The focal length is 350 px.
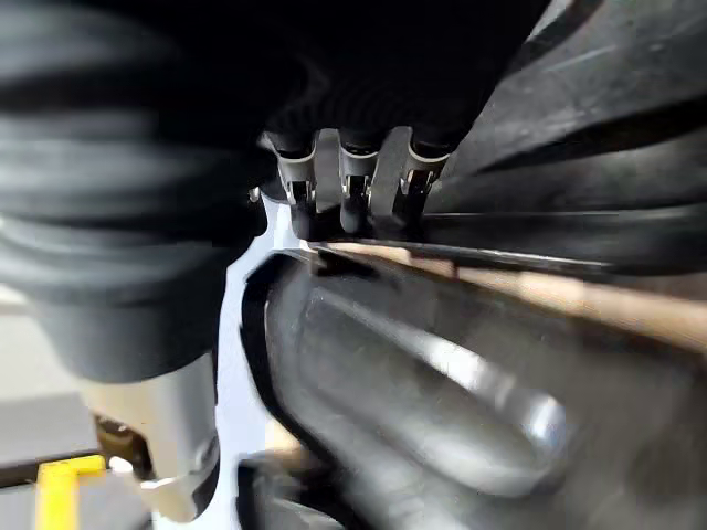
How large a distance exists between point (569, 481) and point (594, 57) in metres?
0.15

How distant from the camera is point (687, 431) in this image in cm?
9.5

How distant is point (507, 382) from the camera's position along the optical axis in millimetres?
132

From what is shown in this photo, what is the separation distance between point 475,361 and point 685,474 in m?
0.07

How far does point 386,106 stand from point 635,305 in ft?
0.32

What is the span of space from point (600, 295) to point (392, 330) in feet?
0.27

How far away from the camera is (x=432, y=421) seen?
0.482ft

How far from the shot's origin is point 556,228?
0.409 ft

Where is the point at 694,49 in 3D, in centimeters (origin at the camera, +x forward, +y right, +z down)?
(10.5, 11.1, -7.3)

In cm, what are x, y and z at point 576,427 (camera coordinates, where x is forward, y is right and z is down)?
(11.4, 7.8, 4.7)

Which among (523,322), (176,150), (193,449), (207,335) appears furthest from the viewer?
(523,322)

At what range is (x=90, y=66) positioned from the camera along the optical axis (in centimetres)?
4.4

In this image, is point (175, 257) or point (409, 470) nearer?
point (175, 257)

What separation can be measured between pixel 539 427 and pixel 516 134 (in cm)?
11.2

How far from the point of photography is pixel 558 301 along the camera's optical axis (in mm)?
121

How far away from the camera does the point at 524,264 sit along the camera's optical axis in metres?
0.13

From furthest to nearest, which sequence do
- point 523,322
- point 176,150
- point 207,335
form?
point 523,322
point 207,335
point 176,150

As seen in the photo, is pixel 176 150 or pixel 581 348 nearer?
pixel 176 150

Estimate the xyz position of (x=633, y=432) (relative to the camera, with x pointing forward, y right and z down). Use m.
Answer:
(0.104, 0.088, 0.045)

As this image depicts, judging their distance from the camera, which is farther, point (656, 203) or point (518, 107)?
point (518, 107)

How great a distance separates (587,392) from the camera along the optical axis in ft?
0.37

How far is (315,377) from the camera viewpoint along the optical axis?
193mm
